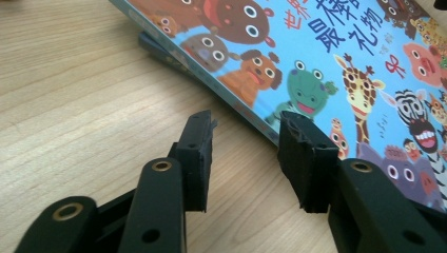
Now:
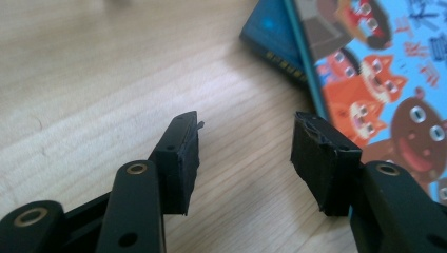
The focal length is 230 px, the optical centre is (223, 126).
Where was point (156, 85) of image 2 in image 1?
[46, 92]
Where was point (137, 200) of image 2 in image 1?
on the gripper
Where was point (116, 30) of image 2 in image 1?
[0, 36]
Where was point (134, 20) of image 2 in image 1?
[24, 27]
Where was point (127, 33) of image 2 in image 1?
[14, 39]
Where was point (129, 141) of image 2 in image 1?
[6, 151]
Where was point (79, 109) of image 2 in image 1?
out of view
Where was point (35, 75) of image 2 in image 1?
out of view
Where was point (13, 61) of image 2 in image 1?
out of view
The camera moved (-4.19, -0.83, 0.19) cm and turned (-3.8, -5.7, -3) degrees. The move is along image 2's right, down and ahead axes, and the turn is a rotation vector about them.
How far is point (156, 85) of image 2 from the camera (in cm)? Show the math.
Match in image 1: (46, 92)
Lens distortion: small
Without the rotation = (46, 92) rotated by (3.8, 5.7, 3) degrees = (80, 71)
Shift in x = 80 - 156 = -76 px
Pixels from centre = 80 - 223 = -143 px
Depth = (focal length × move right - pixels from centre × move ahead) / shift = (230 × (-4.19) - (-143) × 0.19) / (-76) = (-963.7 - (-27.17)) / (-76) = -936.53 / (-76) = 12.3 cm
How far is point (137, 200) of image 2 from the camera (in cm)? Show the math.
Match in image 1: it moves with the camera, so can't triangulate
Depth ≈ 5.8 cm
